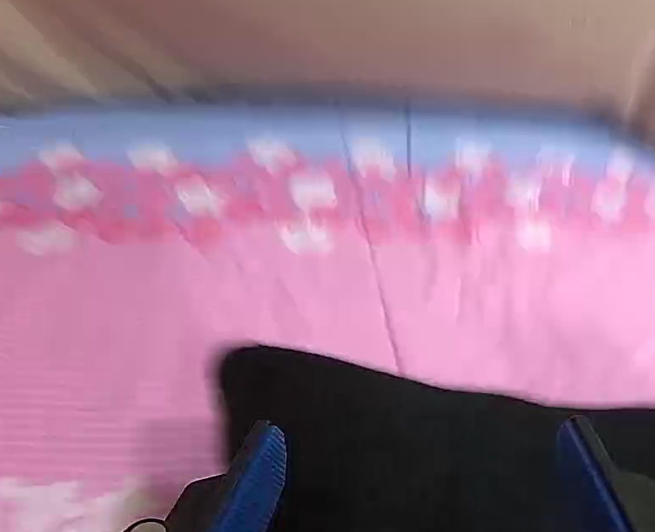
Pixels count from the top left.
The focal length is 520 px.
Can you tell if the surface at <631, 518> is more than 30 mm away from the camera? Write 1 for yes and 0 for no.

1

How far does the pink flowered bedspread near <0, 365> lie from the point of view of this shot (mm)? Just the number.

270

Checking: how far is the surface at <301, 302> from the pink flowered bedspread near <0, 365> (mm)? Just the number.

202

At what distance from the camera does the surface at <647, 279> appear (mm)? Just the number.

405

